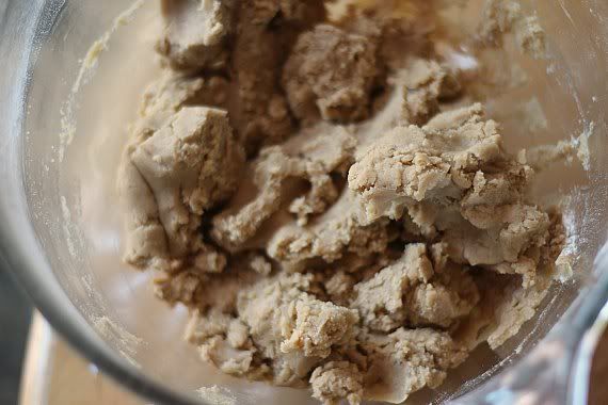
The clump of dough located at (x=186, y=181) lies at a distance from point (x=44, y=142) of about 0.057m.
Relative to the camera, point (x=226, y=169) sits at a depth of 0.398m.
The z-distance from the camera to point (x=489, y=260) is 0.380m.
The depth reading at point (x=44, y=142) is 0.387m.
